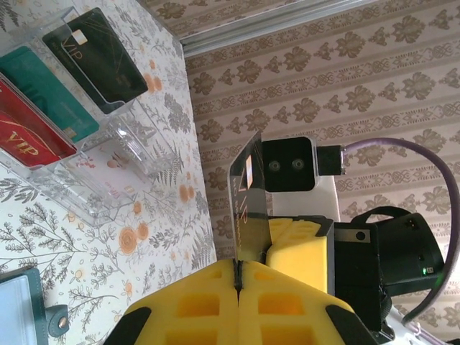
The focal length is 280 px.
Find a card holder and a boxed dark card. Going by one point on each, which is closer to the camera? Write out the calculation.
Card holder: pixel (14, 316), depth ≈ 23.9 cm
Boxed dark card: pixel (97, 57), depth ≈ 26.4 cm
Depths: 23.9 < 26.4
Answer: card holder
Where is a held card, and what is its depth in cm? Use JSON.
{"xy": [248, 208], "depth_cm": 9.8}
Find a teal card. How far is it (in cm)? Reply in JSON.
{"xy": [47, 93], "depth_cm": 24.5}
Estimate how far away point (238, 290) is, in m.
0.071
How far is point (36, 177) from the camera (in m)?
0.285
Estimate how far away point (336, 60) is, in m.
0.718
